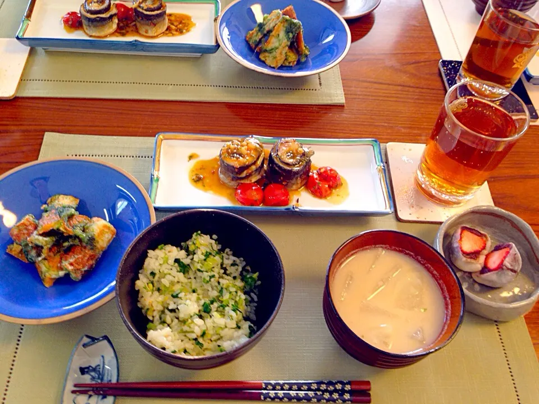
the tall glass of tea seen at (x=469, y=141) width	0.065 meters.
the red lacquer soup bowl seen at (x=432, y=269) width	0.102 meters.
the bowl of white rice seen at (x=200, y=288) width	0.119 meters.
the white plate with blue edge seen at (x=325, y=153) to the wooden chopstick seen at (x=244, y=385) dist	0.237 meters.
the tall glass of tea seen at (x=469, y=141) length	0.114 meters.
